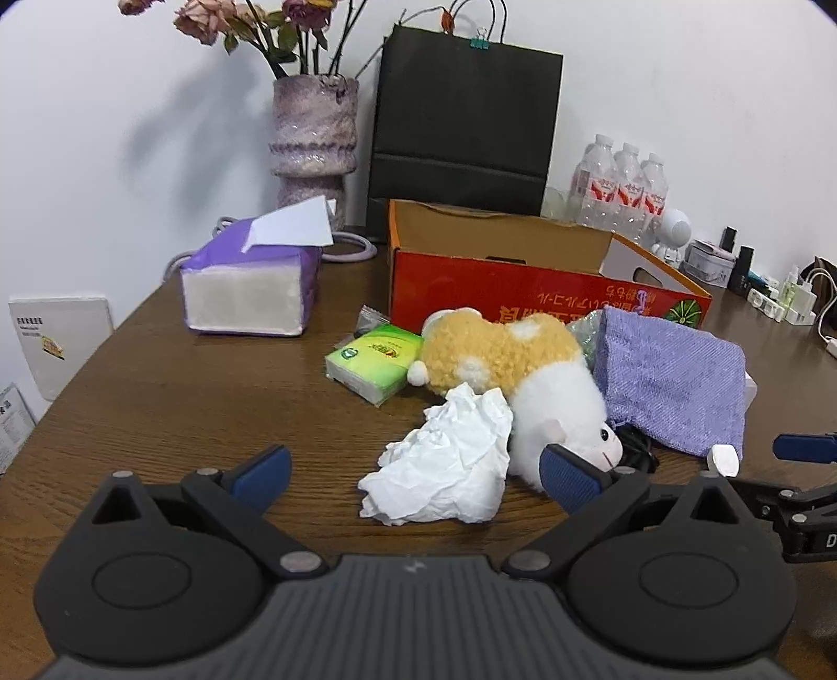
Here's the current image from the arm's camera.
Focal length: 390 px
What's the grasp width for the crumpled tissue seen at (445, 461)? Answer: 6.2 centimeters.
